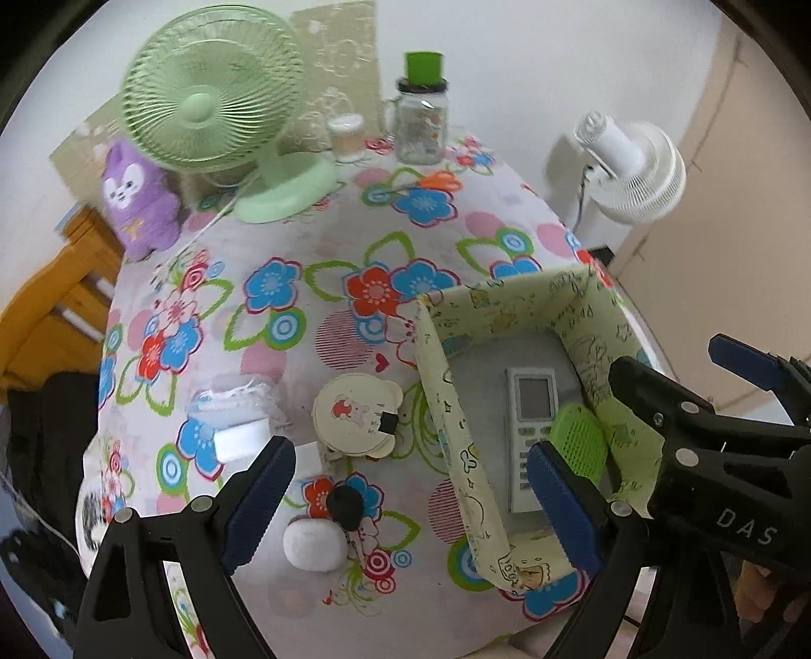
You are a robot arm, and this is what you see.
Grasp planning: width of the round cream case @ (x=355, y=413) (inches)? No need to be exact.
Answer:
That'd be about 3 inches.
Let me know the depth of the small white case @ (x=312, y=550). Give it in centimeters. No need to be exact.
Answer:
Estimated at 21 centimeters.
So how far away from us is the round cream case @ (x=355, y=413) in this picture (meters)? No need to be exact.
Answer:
0.26 meters from the camera.
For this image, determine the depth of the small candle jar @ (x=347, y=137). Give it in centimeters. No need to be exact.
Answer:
About 40 centimeters from the camera.
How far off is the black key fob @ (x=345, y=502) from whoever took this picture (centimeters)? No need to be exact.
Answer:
It's roughly 24 centimeters from the lens.
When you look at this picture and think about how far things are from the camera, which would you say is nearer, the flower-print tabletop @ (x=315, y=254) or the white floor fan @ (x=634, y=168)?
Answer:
That would be the flower-print tabletop.
